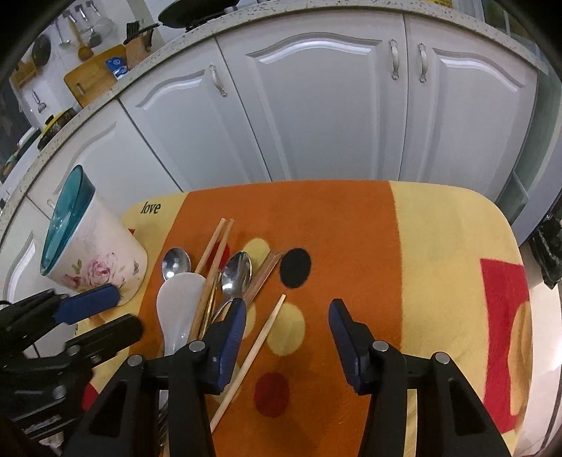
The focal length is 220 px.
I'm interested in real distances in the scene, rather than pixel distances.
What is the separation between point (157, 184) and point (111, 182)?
23.6 centimetres

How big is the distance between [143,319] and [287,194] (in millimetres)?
212

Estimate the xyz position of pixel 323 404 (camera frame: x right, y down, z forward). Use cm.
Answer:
(2.9, 10.8, 12.2)

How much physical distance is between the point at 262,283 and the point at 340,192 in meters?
0.121

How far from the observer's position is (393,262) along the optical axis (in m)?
0.162

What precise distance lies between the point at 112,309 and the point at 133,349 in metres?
0.079

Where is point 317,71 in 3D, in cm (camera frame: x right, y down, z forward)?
(8.4, -42.4, 38.2)

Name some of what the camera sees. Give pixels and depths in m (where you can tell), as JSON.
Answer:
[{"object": "cloth", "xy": [439, 246], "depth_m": 0.156}, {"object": "floral holder", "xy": [95, 267]}]

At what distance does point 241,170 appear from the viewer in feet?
2.450

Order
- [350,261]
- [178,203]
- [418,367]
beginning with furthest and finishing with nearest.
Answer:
1. [178,203]
2. [350,261]
3. [418,367]

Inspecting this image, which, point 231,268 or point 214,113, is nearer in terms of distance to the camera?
point 231,268

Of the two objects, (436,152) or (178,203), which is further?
(436,152)

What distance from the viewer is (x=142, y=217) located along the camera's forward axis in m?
0.299

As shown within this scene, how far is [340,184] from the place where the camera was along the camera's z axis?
21.9cm

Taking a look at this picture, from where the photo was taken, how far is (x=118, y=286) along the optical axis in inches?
7.51

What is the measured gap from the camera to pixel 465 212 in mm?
162

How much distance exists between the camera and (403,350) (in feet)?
0.414

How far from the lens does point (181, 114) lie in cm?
54.4
